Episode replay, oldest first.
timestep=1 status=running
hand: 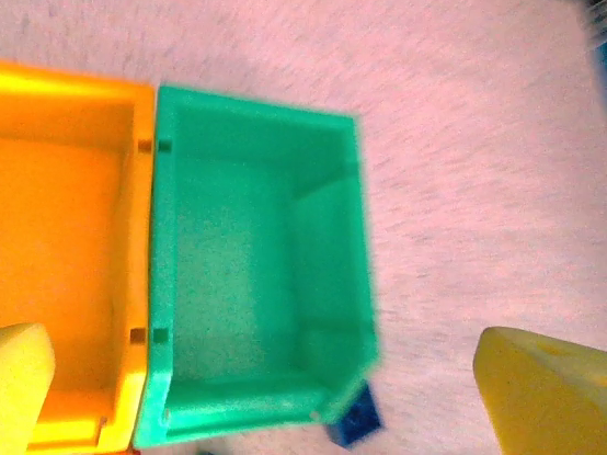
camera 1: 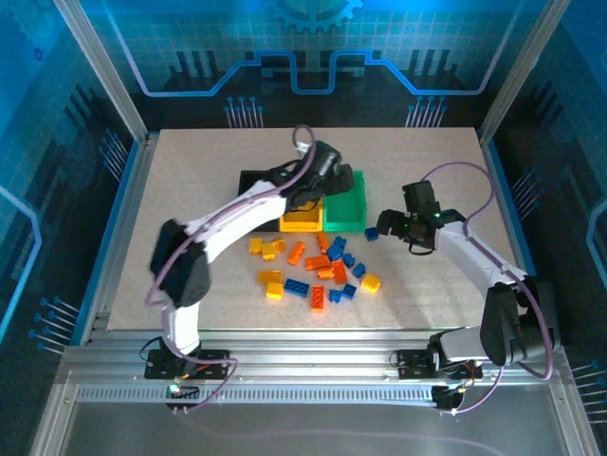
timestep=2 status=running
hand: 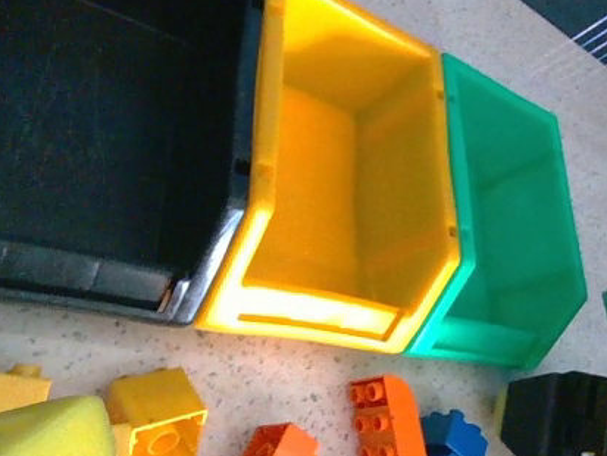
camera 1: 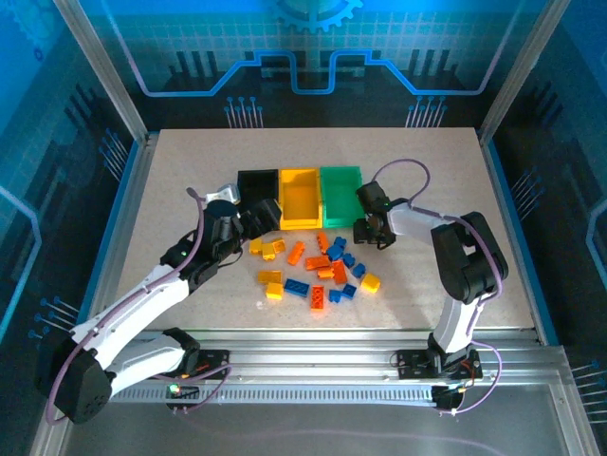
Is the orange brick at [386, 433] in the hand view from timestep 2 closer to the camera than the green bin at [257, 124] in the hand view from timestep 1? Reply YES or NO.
NO
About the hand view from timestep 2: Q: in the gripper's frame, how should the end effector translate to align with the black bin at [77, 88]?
Left 15.7 cm and up 0.2 cm
